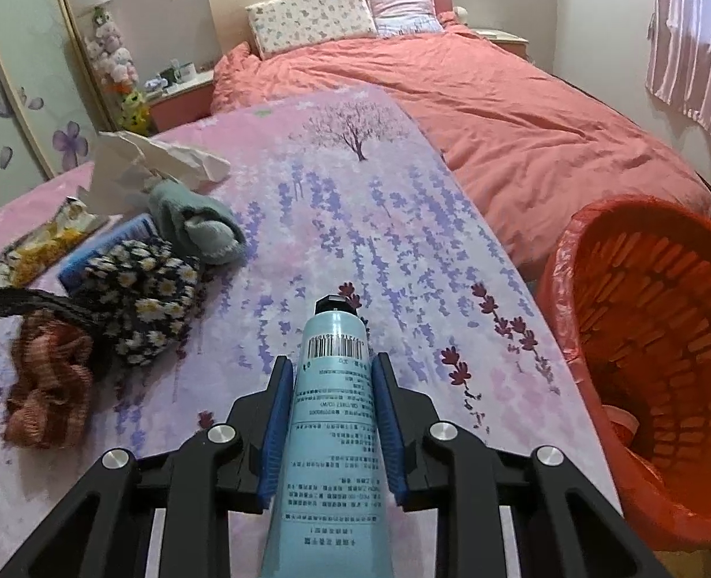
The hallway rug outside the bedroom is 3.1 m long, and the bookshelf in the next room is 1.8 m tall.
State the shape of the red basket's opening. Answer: Round
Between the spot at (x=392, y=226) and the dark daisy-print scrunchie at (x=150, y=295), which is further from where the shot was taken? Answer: The spot at (x=392, y=226).
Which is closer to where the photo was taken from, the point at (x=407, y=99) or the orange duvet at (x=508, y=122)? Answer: The orange duvet at (x=508, y=122).
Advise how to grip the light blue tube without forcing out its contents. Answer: Hold it gently, without squeezing
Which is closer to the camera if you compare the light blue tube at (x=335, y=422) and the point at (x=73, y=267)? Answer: The light blue tube at (x=335, y=422).
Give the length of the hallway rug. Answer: 3.1 m
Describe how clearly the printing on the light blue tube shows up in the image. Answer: The barcode and lines of text are visible, but the small characters are too soft to read easily.
